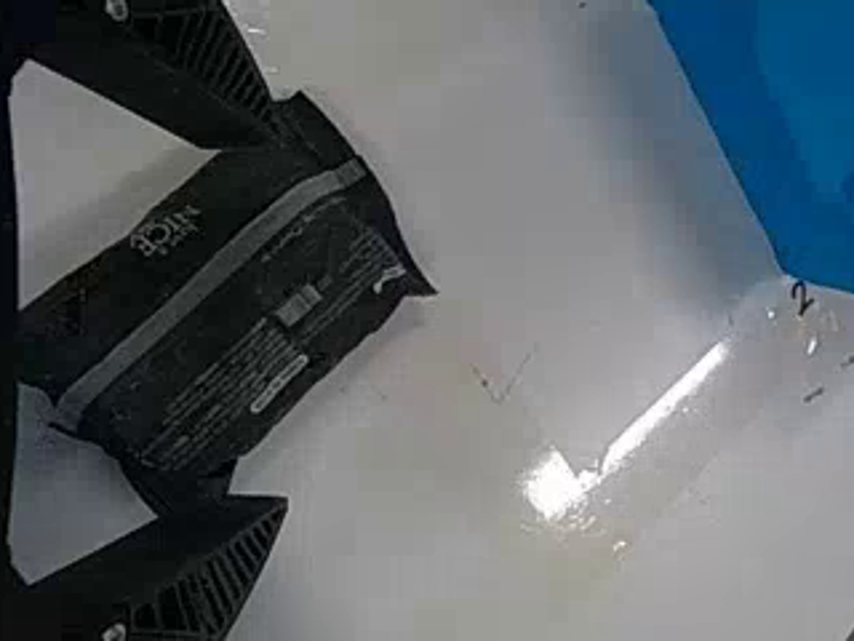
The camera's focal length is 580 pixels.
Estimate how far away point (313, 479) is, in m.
0.225
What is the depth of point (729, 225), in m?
0.306
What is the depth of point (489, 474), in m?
0.254
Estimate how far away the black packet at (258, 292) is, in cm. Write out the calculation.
True size ≈ 13.0 cm
Endpoints: (77, 437), (384, 192)
Size in pixels = √((384 - 77)² + (437 - 192)²) = 393 px
Distance from the camera = focal length × true size / size in pixels = 580 × 13.0 / 393 = 19.2 cm
